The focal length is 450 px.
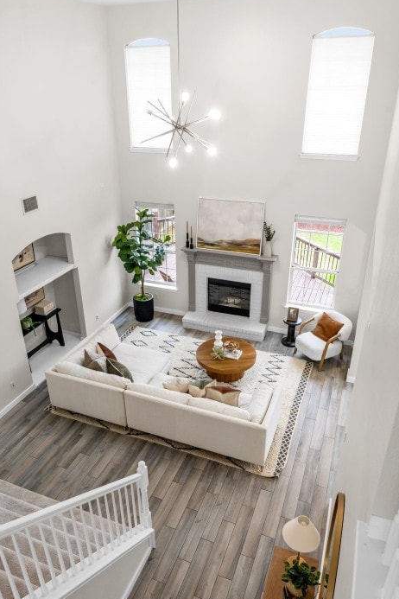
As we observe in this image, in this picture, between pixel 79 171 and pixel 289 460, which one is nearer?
pixel 289 460

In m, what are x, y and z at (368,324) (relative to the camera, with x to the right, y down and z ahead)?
(1.34, 0.20, 3.60)

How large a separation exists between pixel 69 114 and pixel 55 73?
25.5 inches

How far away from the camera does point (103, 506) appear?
5390 mm

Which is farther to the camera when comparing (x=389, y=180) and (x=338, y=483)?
(x=389, y=180)

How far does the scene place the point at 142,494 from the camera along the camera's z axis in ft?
14.6

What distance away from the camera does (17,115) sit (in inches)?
248

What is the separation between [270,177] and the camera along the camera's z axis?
26.7ft

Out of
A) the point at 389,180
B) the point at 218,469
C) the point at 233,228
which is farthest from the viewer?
the point at 233,228

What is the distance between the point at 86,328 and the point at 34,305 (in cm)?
116

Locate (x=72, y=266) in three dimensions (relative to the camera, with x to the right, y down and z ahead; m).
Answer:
(-2.26, -0.58, 7.97)

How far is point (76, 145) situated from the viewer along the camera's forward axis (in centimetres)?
767

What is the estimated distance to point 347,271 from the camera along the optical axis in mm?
8134

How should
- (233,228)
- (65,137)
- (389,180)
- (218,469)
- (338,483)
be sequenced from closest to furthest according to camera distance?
(338,483), (389,180), (218,469), (65,137), (233,228)

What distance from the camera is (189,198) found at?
29.0ft

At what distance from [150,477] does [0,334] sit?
9.82ft

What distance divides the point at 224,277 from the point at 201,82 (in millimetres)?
3584

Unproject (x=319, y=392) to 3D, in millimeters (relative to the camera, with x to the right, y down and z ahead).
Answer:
(1977, 1534, 7388)

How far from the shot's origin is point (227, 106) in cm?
793

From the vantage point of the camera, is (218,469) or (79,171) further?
(79,171)

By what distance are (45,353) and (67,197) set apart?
9.52ft

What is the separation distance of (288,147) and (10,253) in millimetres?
4902

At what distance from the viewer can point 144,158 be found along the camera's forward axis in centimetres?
885
